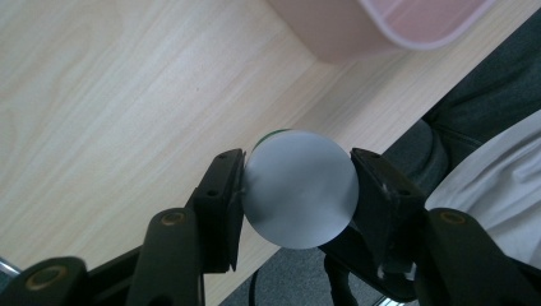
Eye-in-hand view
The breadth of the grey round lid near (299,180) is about 3.8 centimeters.
